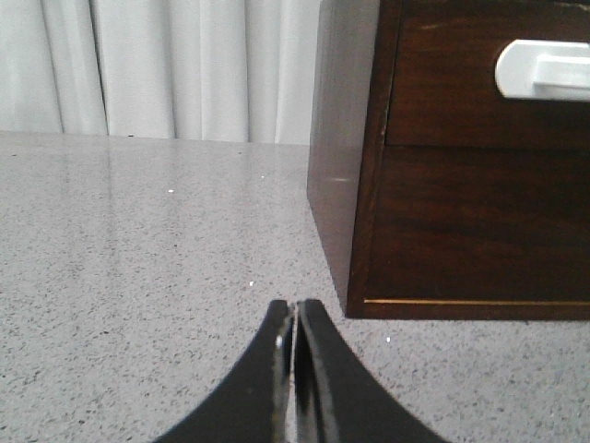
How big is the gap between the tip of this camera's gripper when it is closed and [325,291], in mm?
217

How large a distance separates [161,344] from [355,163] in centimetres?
15.6

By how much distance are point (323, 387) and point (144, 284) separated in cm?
27.5

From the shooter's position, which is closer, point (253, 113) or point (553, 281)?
point (553, 281)

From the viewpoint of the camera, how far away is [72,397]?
225mm

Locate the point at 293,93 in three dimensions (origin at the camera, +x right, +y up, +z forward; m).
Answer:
(-0.003, 0.177, 0.737)

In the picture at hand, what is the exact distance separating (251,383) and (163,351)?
0.204 m

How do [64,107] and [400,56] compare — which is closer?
[400,56]

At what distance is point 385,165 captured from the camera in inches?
10.47

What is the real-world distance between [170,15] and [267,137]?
9.28 inches

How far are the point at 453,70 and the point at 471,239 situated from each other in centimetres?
10.4

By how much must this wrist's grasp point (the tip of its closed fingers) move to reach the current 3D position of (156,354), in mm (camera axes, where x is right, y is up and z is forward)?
(-78, -52, 140)

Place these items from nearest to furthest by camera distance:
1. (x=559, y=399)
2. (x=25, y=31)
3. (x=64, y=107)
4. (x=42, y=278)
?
(x=559, y=399) → (x=42, y=278) → (x=25, y=31) → (x=64, y=107)

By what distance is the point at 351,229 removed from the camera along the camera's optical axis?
0.929 feet

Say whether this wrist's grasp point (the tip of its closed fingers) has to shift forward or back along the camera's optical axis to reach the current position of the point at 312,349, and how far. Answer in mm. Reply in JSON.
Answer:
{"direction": "back", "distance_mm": 29}

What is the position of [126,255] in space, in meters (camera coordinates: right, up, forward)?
(-0.135, -0.041, 0.365)

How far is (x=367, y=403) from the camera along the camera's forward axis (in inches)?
2.78

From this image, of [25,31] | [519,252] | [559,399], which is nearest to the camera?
[559,399]

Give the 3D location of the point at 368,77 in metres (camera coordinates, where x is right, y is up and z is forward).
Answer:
(0.040, 0.070, 0.253)

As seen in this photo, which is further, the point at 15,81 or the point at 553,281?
the point at 15,81

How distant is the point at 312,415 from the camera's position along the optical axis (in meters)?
0.076

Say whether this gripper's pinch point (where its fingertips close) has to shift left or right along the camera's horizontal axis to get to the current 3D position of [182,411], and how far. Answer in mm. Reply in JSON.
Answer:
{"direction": "left", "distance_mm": 54}

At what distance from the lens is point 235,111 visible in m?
0.743

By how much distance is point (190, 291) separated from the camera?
0.319m

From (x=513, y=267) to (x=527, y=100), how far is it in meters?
0.106

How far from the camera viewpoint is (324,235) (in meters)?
0.390

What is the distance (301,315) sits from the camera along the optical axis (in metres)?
0.101
